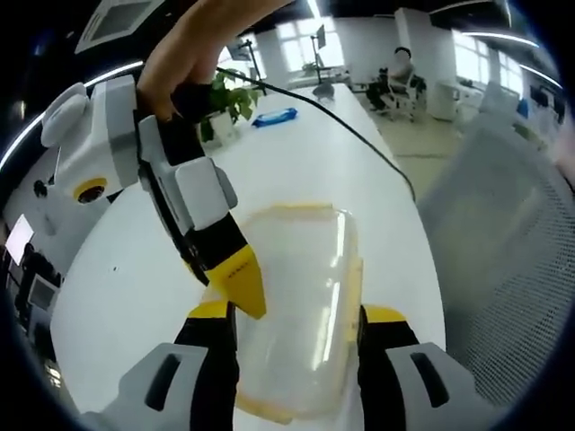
1. Need depth of point 438,164 from the camera. In mm, please. No need to be exact. Digits only.
1589
2. Would you say point 251,208 sits under 600 mm away from the camera? (yes/no)
Yes
3. Next, the distance between point 149,252 and point 438,164. In mm, please. No need to be exact. Digits only.
2377
4. Which is the closer of the two, point 290,114 or point 407,160?
point 290,114
